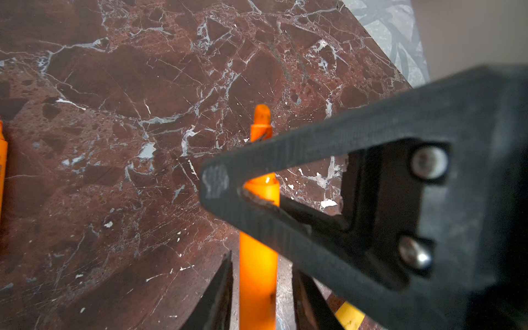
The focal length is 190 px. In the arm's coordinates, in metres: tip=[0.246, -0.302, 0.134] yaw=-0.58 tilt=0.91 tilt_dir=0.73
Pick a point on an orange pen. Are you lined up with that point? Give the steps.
Orange pen: pixel (259, 280)
Spot straight below the gripper: (261, 271)
Error right in the picture ≈ -0.003 m
Error up in the picture ≈ -0.002 m
Picture right, in the arm's axes = (cos(yaw), sin(yaw)) = (cos(-0.58), sin(-0.58)) = (0.836, -0.548)
Picture up, in the arm's axes = (-sin(yaw), cos(yaw)) = (0.548, 0.836)
Move = error right × picture right + error up × picture up = -0.003 × (0.836, -0.548) + (-0.002) × (0.548, 0.836) = (-0.004, 0.000) m
New position = tip + move = (0.246, -0.302) + (-0.004, 0.000) = (0.242, -0.302) m
Length of the move = √((-0.004)² + 0.000²) = 0.004 m
Lined up (within 0.02 m)? 0.004 < 0.02, so yes
